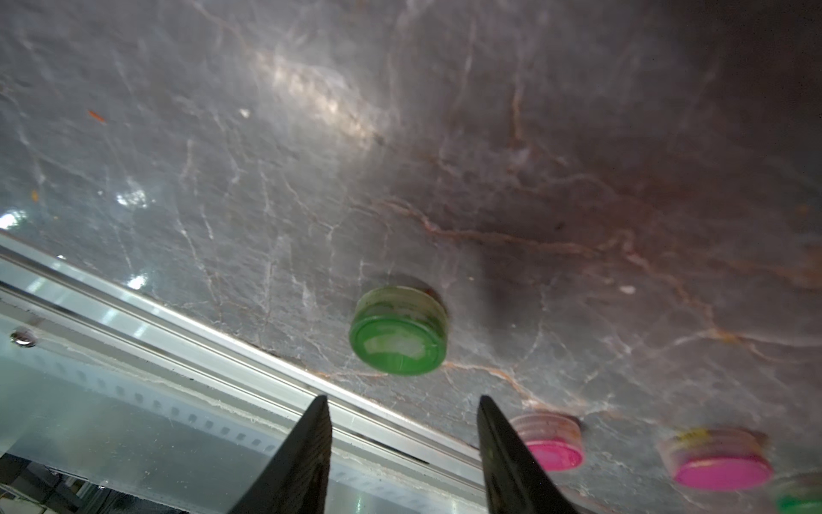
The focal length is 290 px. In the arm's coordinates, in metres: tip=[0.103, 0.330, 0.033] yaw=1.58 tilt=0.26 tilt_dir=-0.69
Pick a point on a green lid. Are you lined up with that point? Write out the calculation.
Green lid: pixel (399, 331)
Spot straight below the gripper: (413, 376)
Error right in the image ≈ -0.005 m
Error up in the image ≈ 0.024 m
Image right, in the arm's axes = (cos(yaw), sin(yaw)) = (cos(1.58), sin(1.58)) = (-0.009, 1.000)
Image up, in the arm's axes = (-sin(yaw), cos(yaw)) = (-1.000, -0.009)
Move = error right · image right + error up · image up = -0.005 · (-0.009, 1.000) + 0.024 · (-1.000, -0.009) = (-0.024, -0.005) m
New position = tip + move = (0.103, 0.330) + (-0.024, -0.005) = (0.079, 0.325) m
Distance to move = √((-0.024)² + (-0.005)²) = 0.025 m
Lined up (within 0.02 m)? 0.025 ≥ 0.02, so no
